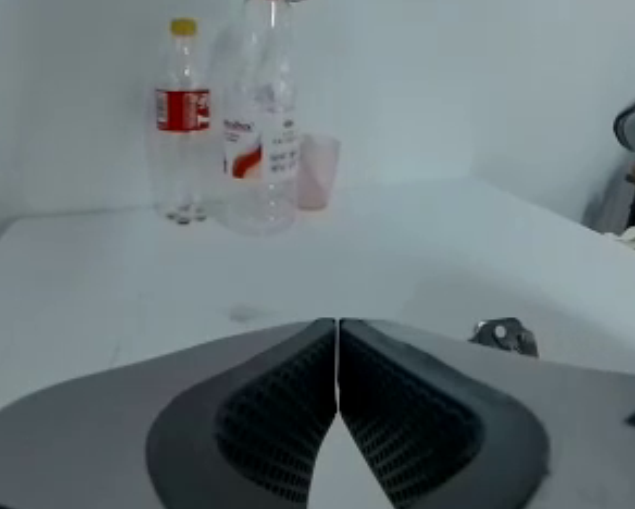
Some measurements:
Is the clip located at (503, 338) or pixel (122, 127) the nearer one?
clip located at (503, 338)
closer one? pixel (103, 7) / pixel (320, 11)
pixel (103, 7)
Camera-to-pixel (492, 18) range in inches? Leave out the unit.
18.6
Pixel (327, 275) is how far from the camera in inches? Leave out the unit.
13.6
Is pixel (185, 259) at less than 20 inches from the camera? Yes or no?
Yes
